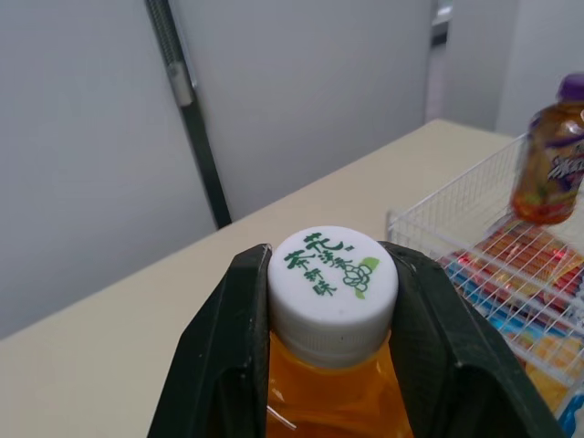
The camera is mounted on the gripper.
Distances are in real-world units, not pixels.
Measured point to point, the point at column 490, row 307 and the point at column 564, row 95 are 215 mm apart.
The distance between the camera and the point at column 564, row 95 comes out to 313 mm.
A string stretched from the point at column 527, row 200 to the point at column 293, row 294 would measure 377 mm.
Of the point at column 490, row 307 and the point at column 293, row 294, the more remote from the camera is the point at column 490, row 307.
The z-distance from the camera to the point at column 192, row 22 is 651 mm.
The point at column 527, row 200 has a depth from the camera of 365 mm.
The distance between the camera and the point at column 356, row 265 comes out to 84 mm.
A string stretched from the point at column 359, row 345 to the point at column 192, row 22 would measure 722 mm.
